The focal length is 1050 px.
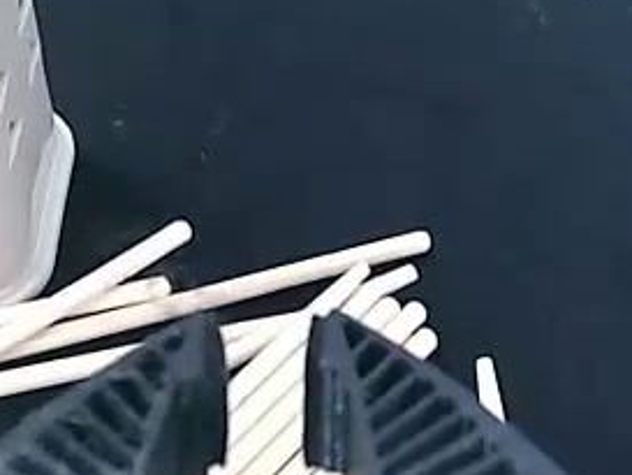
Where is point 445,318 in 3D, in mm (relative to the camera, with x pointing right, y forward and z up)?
(30, 248, -19)

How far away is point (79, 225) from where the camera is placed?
0.263 meters

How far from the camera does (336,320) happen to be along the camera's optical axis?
0.134 meters

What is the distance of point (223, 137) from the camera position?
0.279m

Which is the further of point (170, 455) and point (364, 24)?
point (364, 24)

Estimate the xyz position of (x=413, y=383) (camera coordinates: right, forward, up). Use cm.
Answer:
(1.1, 11.9, -1.6)

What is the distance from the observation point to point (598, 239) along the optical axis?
0.261m

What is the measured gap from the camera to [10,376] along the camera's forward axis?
236mm

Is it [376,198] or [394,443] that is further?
[376,198]

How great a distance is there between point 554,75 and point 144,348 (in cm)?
19.7

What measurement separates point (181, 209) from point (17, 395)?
6.0 cm

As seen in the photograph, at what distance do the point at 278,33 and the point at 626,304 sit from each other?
12.2 cm

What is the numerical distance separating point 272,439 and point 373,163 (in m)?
0.082

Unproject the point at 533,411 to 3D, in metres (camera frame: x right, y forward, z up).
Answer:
(0.048, 0.236, -0.038)

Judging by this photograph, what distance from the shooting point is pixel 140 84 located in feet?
0.948

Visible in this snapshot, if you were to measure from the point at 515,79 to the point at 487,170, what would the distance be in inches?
1.30

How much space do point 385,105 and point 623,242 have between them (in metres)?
0.072

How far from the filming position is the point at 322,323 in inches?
5.28

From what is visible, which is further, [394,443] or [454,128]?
[454,128]

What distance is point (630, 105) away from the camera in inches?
11.24

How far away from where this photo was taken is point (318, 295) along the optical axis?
24.9 centimetres
